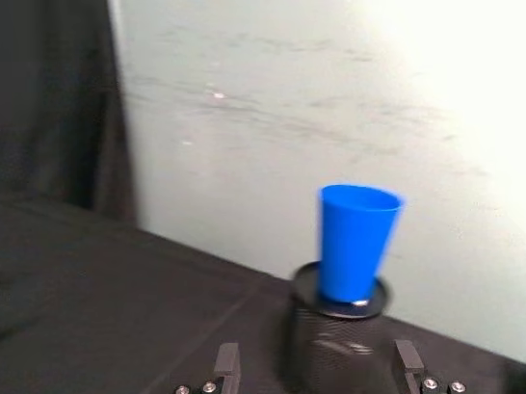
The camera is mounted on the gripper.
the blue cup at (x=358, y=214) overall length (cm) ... 9.4
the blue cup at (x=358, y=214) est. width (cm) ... 4.8
